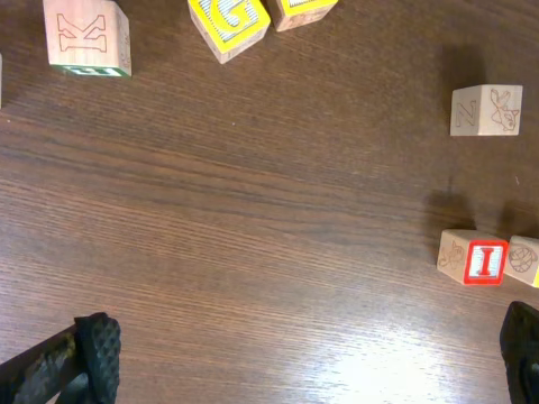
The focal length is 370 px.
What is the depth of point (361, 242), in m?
0.249
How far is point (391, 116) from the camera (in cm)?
23.8
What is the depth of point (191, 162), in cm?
21.7
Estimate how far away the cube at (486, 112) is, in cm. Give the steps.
Actual size: about 2.9 cm
Edge pixels: (486, 85), (486, 135)
Size in pixels = 135 - 85 = 50 px
Depth = focal length * actual size / size in pixels = 370 * 2.9 / 50 = 21.5 cm
